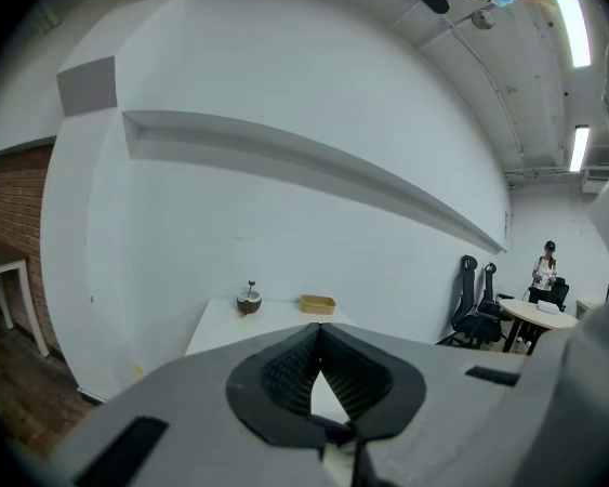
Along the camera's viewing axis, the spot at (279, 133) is 61.3 cm out.
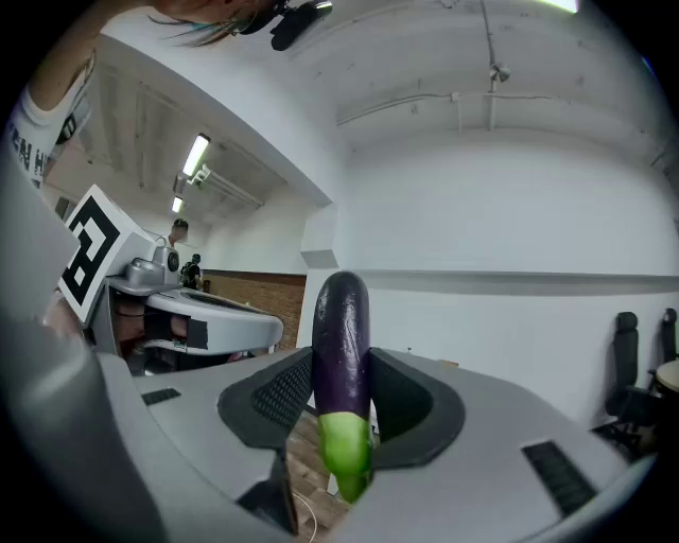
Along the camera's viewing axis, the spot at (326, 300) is 11.8 cm out.
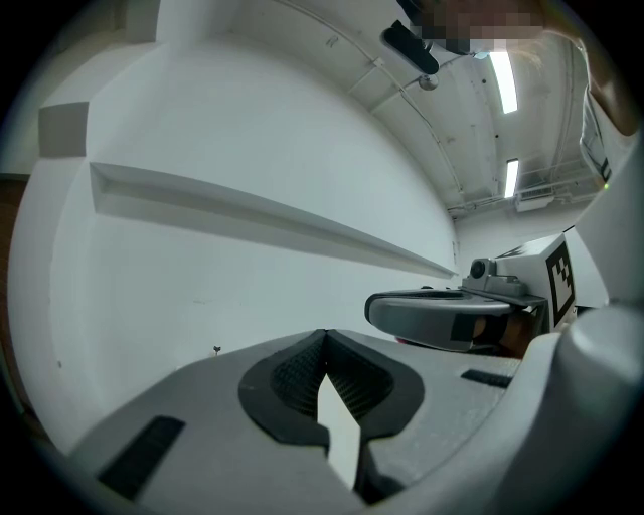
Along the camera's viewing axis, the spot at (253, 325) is 64.6 cm out.
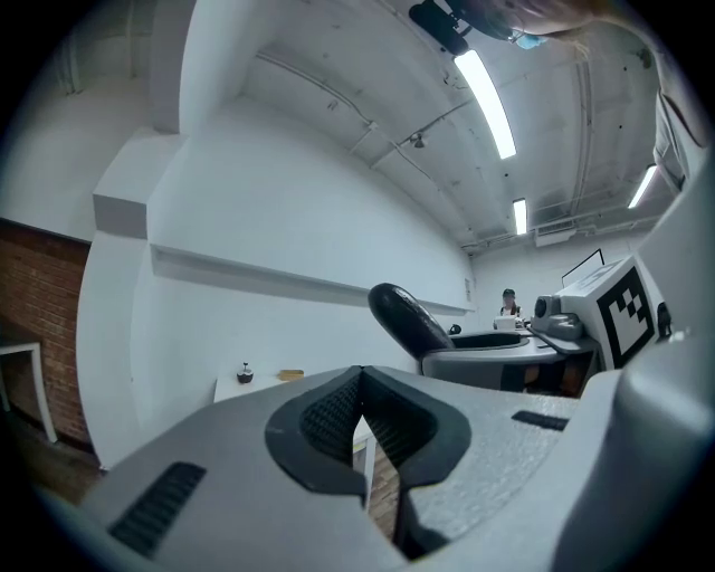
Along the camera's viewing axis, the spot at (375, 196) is 203.8 cm out.
